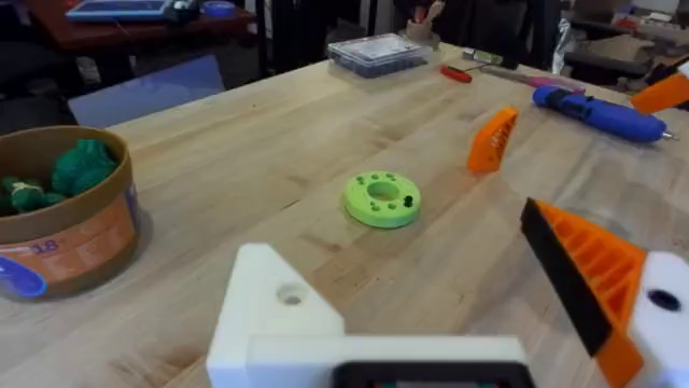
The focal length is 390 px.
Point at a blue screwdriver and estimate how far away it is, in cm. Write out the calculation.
Pixel: (598, 111)
Endpoints: (593, 127), (603, 100)
Size in the image = √((603 - 593)² + (127 - 100)²) = 29 px
True size ≈ 4.8 cm
Distance = focal length · true size / size in the image = 390 · 4.8 / 29 = 64.6 cm
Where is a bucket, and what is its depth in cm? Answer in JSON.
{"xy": [74, 243], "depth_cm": 30.8}
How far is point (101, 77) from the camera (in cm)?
137.1
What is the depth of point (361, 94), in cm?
72.6
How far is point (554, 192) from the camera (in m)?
0.51
